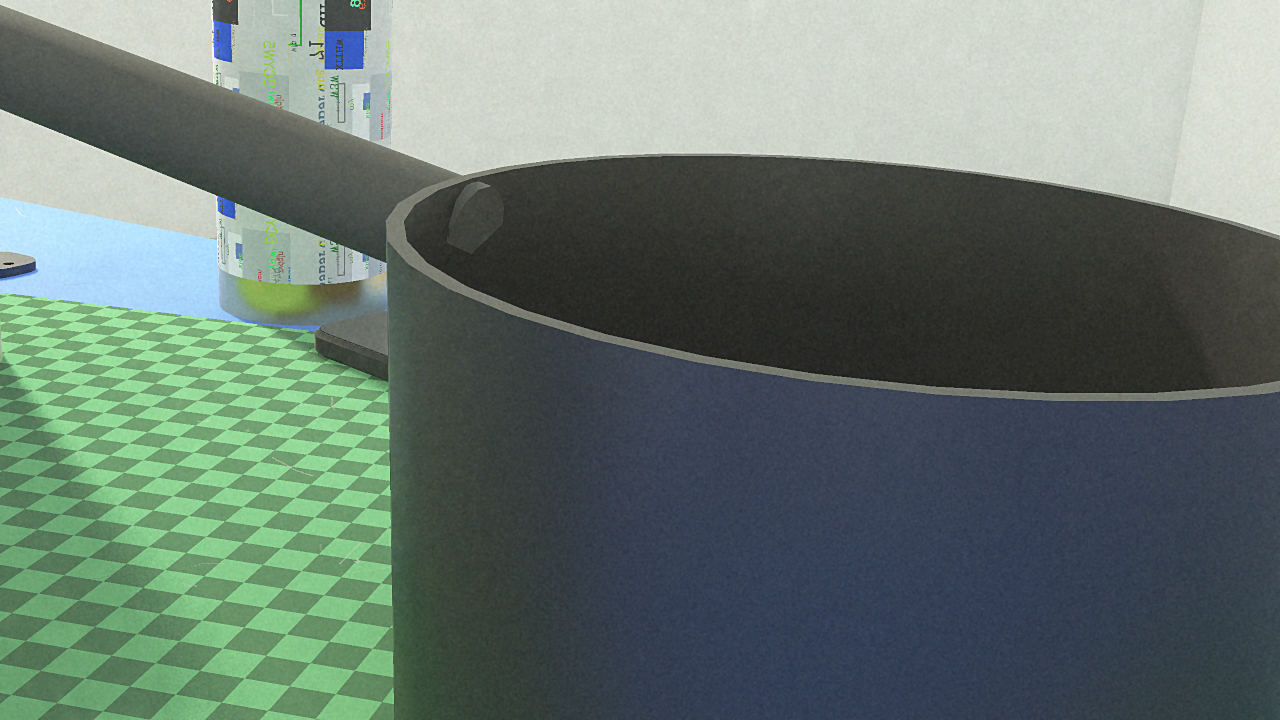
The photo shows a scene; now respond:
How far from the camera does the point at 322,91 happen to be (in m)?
0.501

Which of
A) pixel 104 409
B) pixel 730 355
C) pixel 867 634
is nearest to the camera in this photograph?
pixel 867 634

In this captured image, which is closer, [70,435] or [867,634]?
[867,634]

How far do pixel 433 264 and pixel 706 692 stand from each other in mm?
112

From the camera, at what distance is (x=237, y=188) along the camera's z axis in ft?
0.988

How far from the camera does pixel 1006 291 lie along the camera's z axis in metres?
0.333

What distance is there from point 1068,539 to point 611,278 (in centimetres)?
16.1

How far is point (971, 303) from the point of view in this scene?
0.338 metres

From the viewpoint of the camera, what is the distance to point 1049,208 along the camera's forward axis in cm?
32.4

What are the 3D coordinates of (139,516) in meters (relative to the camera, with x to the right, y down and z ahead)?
(-0.120, 0.038, 0.357)

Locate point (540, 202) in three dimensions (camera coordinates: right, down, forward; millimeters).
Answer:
(-21, -33, 310)

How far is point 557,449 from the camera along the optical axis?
19.9cm

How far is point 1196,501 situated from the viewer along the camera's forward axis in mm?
188

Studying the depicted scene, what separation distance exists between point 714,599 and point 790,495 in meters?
0.019

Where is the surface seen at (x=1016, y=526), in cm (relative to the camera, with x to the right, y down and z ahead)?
(4.6, 2.1, 18.3)

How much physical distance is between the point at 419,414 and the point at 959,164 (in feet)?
13.876

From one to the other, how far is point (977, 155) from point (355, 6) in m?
3.997

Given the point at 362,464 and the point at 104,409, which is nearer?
the point at 362,464

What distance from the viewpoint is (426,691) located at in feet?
0.784

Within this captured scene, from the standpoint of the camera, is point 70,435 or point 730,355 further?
point 70,435

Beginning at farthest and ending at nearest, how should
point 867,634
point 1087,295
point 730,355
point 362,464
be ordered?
point 362,464 → point 730,355 → point 1087,295 → point 867,634

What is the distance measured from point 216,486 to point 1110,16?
14.324 feet

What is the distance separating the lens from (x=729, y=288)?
0.342 m
